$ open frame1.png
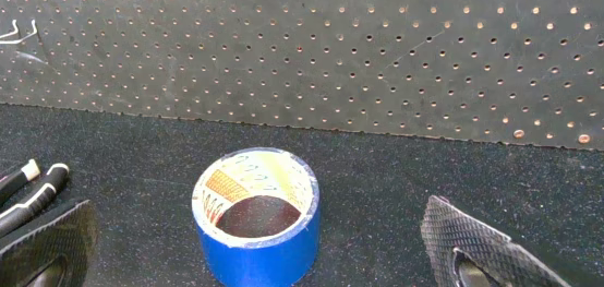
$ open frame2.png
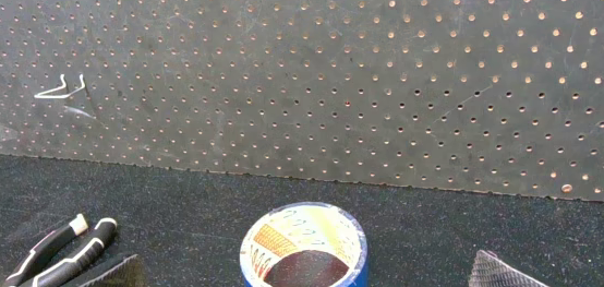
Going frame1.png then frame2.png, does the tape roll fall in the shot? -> Yes.
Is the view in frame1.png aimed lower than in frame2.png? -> Yes.
